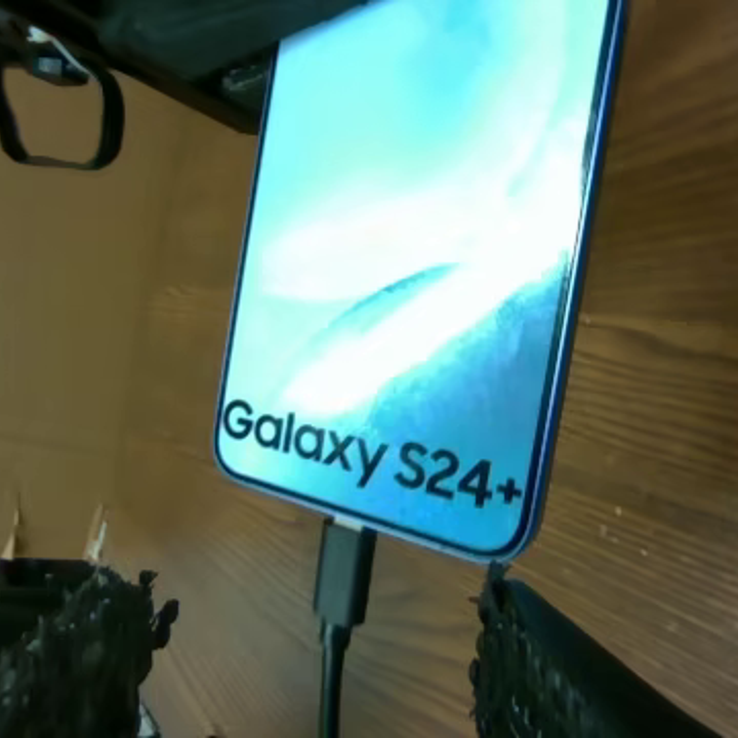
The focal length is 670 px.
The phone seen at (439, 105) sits 9 cm from the gripper's fingertips.
